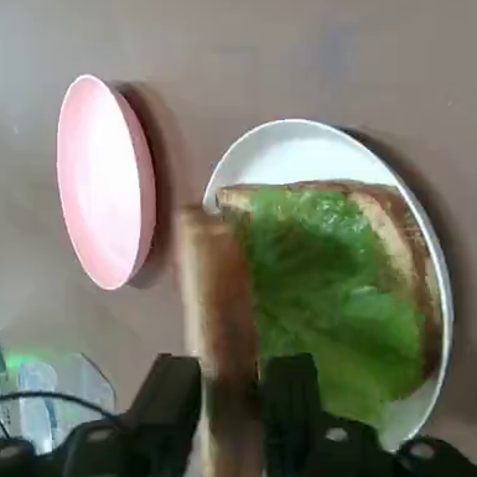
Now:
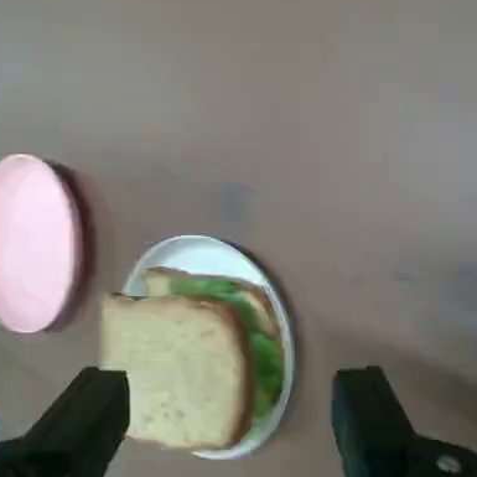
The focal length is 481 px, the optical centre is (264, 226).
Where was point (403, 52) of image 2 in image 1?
out of view
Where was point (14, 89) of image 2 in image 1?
[71, 2]
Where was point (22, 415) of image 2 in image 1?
[128, 381]
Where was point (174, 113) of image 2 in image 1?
out of view
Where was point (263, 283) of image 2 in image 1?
[394, 177]
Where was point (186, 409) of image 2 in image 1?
hidden
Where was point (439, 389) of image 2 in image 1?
out of view
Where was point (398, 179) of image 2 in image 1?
out of view
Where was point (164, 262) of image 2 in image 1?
[244, 173]
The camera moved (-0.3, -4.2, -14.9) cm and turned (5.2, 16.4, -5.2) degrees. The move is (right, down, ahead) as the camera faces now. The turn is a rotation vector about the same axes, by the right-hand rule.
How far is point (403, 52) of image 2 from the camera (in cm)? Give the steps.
Match in image 1: out of view, so can't triangulate
Depth ~ 31.7 cm
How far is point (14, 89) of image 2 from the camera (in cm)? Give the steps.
Match in image 1: (71, 2)
Lens distortion: small
Corrected for the turn = (71, 2) rotated by (-5.2, -16.4, 5.2) degrees = (-78, -4)
Parallax in y = -4 - 89 = -93 px
Pixels from centre = -4 - 226 = -230 px
Depth = (focal length * move down - pixels from centre * move ahead) / parallax = (481 * (-4.2) - (-230) * (-14.9)) / (-93) = (-2020.2 - 3427) / (-93) = -5447.2 / (-93) = 58.6 cm
